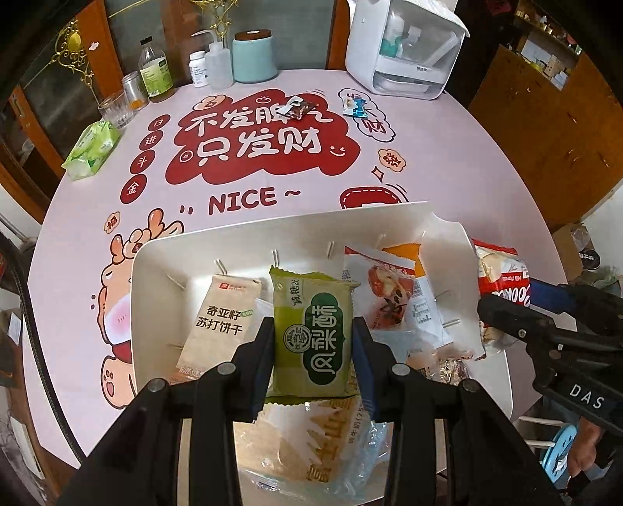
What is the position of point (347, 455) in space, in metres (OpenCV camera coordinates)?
(0.026, 0.130, 0.123)

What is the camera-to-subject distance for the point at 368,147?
0.360 meters

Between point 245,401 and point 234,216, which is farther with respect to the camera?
point 234,216

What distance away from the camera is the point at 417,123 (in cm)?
41.7

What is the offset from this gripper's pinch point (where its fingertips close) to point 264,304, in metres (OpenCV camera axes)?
(-0.038, -0.001, 0.070)

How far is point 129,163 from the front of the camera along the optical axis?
32.4cm

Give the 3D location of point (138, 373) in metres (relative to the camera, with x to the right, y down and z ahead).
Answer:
(-0.132, 0.085, 0.136)

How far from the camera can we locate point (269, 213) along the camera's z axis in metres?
0.292

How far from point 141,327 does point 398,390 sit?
194 millimetres

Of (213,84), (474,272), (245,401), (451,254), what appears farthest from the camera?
(213,84)

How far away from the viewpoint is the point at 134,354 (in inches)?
5.50

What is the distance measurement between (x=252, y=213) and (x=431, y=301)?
0.783 ft

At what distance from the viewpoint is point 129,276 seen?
0.245 meters

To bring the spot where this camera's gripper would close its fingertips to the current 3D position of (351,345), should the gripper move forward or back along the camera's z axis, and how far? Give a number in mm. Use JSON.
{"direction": "back", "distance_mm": 22}

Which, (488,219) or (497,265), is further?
(488,219)

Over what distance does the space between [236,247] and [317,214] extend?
0.263ft

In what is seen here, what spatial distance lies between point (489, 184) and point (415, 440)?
507mm

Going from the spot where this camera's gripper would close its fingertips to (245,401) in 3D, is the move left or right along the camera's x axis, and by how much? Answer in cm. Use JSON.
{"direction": "left", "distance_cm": 2.0}

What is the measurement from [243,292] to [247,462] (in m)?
0.155

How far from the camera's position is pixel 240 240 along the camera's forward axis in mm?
208

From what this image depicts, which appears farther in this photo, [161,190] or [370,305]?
[161,190]

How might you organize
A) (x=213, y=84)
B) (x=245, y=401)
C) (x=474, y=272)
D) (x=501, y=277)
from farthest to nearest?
1. (x=213, y=84)
2. (x=474, y=272)
3. (x=501, y=277)
4. (x=245, y=401)

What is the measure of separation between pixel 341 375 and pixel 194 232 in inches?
6.31

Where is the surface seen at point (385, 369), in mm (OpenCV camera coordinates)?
(28, 38, 78)

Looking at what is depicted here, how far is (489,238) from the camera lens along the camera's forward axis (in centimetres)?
30.9

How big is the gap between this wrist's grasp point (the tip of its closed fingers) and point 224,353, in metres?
0.094

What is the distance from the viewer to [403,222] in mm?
227
